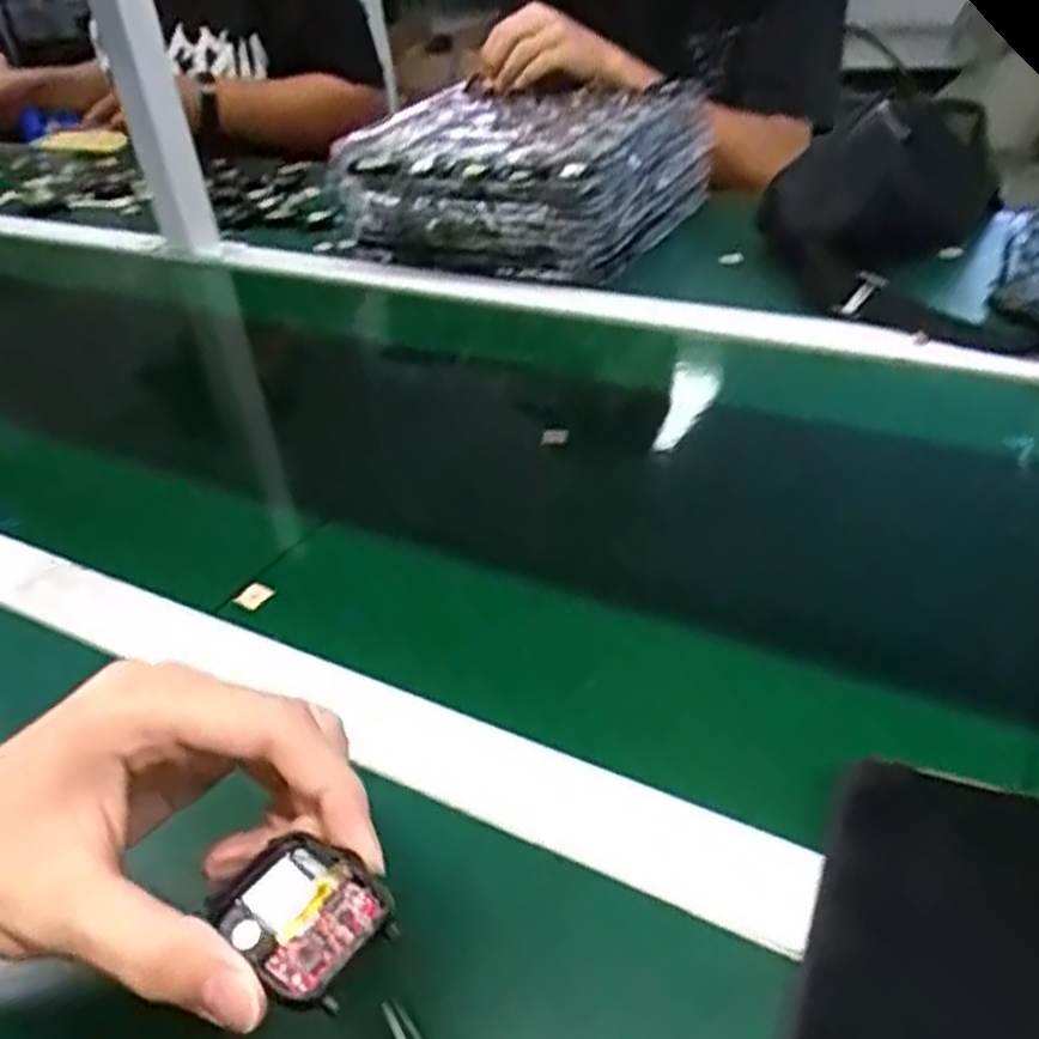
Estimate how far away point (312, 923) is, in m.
0.248
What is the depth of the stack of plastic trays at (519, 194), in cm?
90.5
